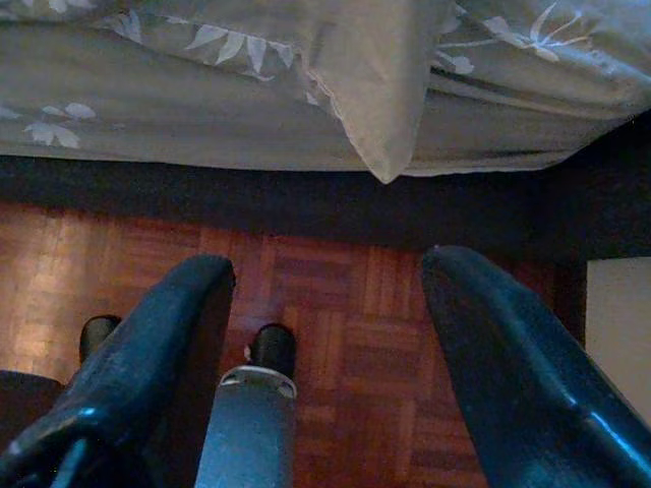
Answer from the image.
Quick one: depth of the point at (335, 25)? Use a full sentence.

Judging by eye, the point at (335, 25) is 212 mm from the camera.

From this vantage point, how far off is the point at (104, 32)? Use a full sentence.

The picture puts the point at (104, 32) at a depth of 246 mm.

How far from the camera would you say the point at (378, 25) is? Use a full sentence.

The depth of the point at (378, 25) is 196 mm.

